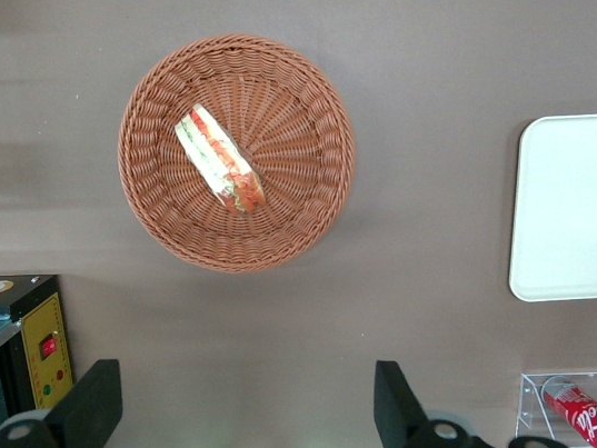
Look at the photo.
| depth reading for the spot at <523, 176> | 61.0 centimeters. |
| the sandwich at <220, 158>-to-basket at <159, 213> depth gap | 8.3 centimeters. |
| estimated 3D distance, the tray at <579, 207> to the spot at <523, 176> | 9.8 centimeters. |
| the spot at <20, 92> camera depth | 55.9 centimeters. |
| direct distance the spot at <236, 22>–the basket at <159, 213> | 26.6 centimeters. |
